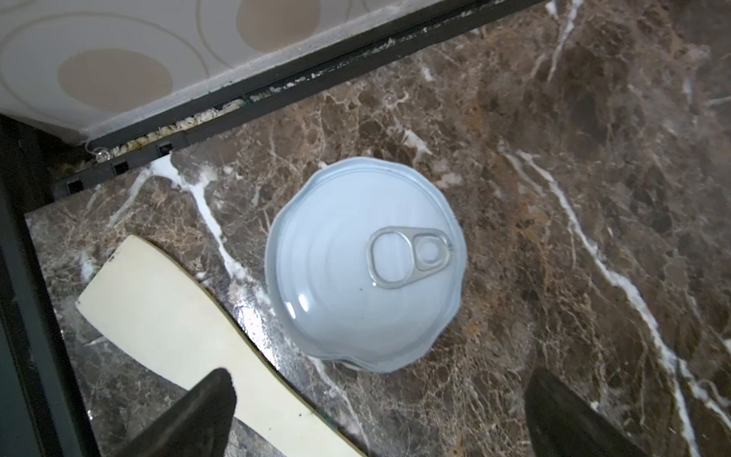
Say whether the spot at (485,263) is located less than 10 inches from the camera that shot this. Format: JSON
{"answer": true}
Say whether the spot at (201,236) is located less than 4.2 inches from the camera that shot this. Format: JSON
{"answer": false}
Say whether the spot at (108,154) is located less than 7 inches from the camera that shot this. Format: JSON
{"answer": false}
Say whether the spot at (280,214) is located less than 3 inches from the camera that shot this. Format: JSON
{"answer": false}
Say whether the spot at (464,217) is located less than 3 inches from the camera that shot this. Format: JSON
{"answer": false}
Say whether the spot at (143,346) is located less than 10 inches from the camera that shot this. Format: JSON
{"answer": true}
